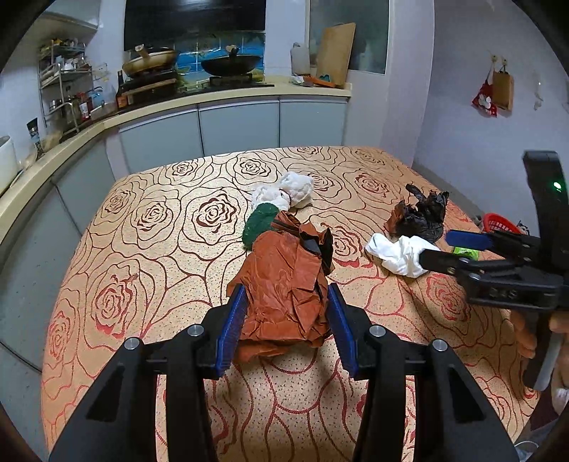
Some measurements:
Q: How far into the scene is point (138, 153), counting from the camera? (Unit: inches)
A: Depth: 29.5 inches.
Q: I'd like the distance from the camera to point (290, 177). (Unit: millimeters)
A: Depth: 263 millimeters.
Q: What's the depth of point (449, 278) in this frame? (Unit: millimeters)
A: Estimated at 203 millimeters.
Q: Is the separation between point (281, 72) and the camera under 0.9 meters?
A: Nope
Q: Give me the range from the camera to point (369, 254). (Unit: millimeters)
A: Depth: 232 millimeters.
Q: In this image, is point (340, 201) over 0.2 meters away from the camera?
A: Yep
